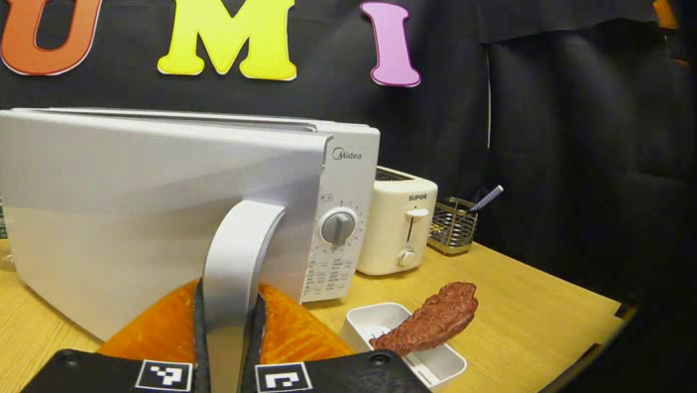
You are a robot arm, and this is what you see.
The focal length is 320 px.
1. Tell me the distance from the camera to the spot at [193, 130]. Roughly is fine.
120 mm
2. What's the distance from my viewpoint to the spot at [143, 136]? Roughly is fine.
120 mm
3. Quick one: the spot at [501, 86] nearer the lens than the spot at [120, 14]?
no
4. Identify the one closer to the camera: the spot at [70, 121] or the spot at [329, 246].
the spot at [70, 121]
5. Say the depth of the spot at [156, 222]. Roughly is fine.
130 mm
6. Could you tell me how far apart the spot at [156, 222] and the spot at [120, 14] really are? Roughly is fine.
713 mm
